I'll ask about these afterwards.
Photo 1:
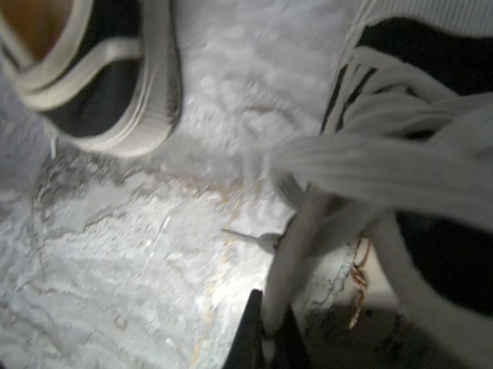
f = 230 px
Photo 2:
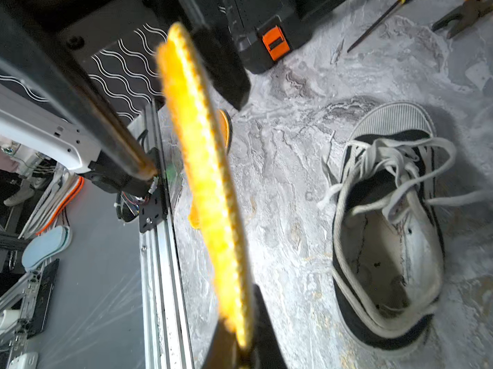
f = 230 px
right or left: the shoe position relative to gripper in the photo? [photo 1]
Left.
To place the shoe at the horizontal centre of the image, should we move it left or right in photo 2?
Left.
